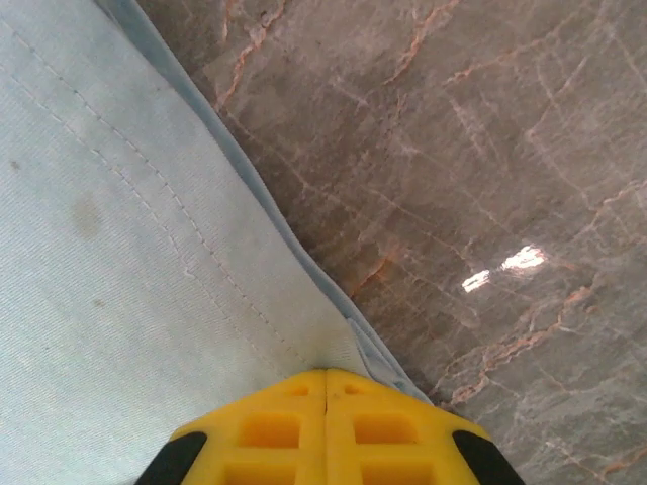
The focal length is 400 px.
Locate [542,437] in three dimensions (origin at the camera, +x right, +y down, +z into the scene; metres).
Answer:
(0.055, 0.051, 0.101)

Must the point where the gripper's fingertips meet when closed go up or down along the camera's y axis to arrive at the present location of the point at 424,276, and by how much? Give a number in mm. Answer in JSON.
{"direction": "up", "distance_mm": 27}

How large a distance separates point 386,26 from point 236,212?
47mm

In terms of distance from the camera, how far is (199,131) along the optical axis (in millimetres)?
78

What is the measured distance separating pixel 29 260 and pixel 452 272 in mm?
94

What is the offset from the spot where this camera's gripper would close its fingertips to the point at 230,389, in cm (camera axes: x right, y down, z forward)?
(-2.4, 0.1, 0.2)

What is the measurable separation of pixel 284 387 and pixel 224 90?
0.201ft

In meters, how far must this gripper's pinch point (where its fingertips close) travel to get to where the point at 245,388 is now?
0.02

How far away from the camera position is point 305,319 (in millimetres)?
88

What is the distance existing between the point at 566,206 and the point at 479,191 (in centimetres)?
1.9

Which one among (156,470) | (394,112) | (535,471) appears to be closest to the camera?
(156,470)

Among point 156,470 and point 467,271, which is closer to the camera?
point 156,470

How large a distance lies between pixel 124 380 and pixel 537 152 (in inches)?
4.26

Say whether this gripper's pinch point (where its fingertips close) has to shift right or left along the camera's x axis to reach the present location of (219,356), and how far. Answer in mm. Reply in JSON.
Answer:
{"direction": "left", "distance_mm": 26}

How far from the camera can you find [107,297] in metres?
0.09

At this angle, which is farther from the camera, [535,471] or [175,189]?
[535,471]

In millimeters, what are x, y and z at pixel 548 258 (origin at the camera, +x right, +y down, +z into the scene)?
(49, 4, 87)

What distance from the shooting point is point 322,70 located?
78 millimetres

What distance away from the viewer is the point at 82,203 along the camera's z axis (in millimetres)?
82

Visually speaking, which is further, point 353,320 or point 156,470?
point 353,320

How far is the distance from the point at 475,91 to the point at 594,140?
27 millimetres

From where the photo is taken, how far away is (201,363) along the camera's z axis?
0.09 m

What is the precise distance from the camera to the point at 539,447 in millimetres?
102

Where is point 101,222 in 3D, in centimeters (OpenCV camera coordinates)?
(-4.8, -0.3, 8.4)

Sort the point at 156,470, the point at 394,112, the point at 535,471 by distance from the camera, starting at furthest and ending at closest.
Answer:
the point at 535,471 → the point at 394,112 → the point at 156,470

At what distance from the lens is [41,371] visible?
0.10m

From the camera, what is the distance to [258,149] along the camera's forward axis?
8.3cm
